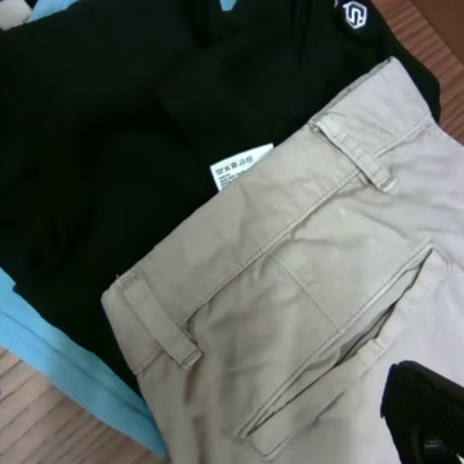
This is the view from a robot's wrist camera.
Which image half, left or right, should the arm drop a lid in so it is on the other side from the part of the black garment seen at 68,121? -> Right.
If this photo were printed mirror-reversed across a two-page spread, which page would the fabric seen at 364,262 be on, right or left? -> Left.
